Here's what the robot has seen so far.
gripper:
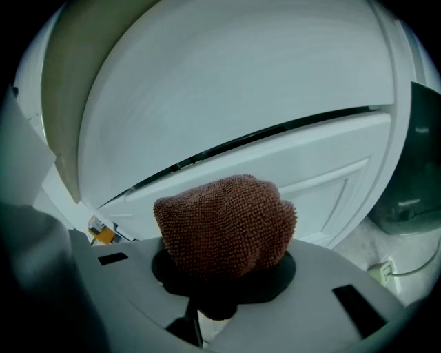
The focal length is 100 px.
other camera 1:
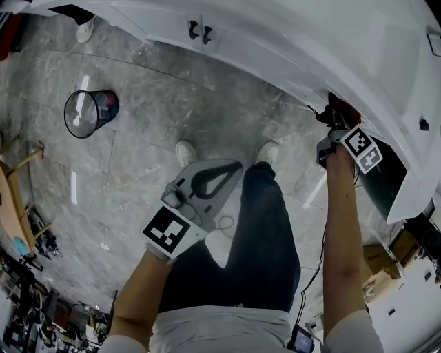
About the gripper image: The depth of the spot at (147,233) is 15.0 centimeters.
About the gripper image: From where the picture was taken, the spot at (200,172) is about 6.2 centimeters away.
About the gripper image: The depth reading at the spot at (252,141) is 5.0 centimeters.
